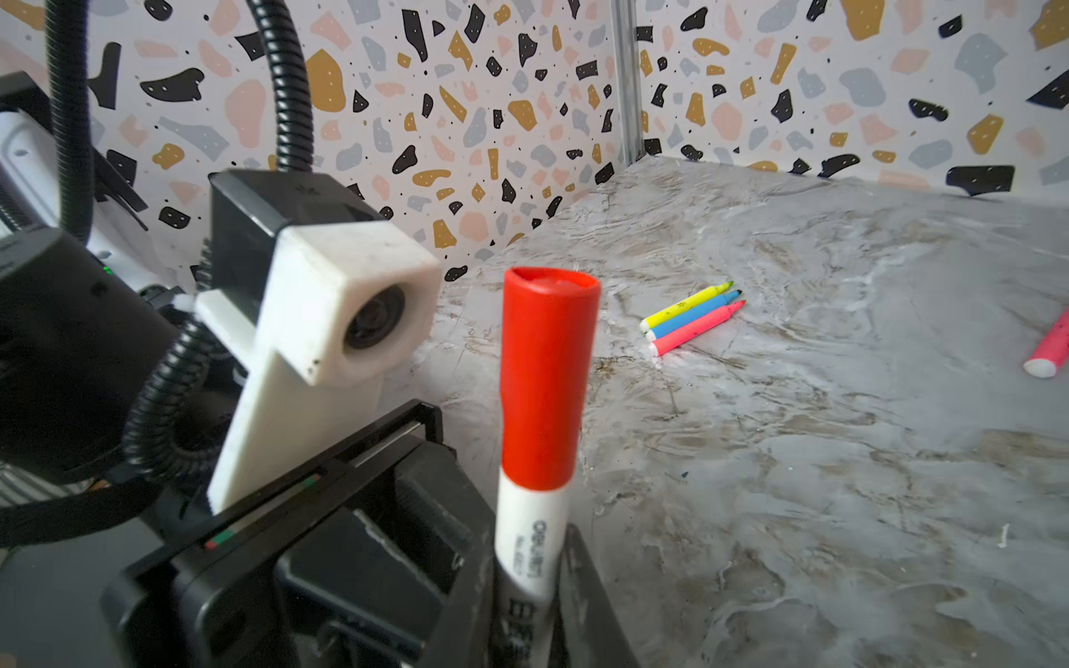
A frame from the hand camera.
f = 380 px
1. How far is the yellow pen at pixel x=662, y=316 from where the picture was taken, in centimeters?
42.5 cm
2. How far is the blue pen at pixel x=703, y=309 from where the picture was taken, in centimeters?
41.7 cm
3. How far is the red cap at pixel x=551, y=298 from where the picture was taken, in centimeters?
5.8 cm
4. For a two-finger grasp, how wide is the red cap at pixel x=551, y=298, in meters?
0.015 m
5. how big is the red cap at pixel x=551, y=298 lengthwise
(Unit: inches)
1.5 in
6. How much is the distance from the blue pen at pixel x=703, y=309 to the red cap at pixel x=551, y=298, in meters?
0.409 m
